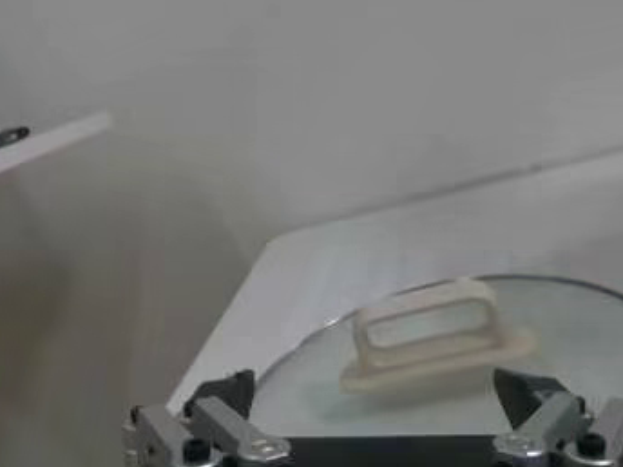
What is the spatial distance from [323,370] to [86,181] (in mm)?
505

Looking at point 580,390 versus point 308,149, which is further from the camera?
point 308,149

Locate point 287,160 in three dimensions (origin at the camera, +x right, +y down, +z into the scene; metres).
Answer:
(-0.029, -0.090, 0.737)

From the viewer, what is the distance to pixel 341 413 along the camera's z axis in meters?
0.376

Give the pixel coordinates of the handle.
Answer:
(426, 335)

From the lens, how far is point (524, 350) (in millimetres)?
327

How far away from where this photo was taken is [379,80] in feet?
2.240

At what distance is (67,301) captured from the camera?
874mm

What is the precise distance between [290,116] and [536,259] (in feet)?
1.155

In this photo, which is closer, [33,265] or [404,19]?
[404,19]

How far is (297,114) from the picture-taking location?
715 mm

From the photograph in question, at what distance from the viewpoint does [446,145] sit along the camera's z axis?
0.697m

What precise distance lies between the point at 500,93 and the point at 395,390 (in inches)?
16.43

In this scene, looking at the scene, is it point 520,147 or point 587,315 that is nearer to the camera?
point 587,315

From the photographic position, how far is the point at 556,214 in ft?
1.825

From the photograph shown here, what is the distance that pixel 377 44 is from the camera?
66.9 cm

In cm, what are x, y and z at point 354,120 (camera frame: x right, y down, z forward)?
(5.1, -13.3, 70.5)

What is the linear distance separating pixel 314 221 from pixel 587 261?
1.222 ft
